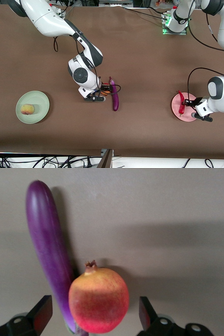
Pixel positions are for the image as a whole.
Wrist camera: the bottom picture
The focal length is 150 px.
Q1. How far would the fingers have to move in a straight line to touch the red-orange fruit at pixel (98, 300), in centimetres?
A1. 0.6 cm, roughly.

